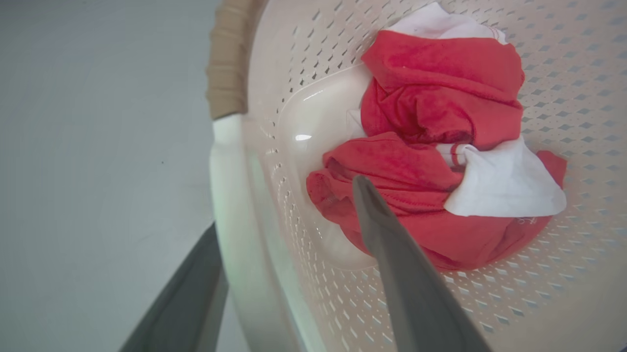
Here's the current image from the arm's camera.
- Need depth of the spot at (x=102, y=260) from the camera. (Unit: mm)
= 222
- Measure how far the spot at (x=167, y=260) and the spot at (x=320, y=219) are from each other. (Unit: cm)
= 15.5
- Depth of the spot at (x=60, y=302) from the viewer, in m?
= 0.218
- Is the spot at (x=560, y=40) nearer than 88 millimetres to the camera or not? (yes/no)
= No
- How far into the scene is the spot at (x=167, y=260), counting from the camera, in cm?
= 23.1
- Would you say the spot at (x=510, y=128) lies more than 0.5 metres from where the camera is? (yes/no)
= No
